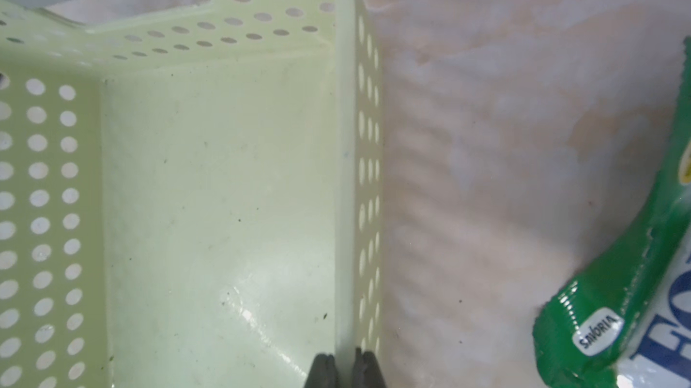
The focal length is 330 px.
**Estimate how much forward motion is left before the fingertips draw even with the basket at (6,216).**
~86 millimeters

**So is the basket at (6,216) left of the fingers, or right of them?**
left

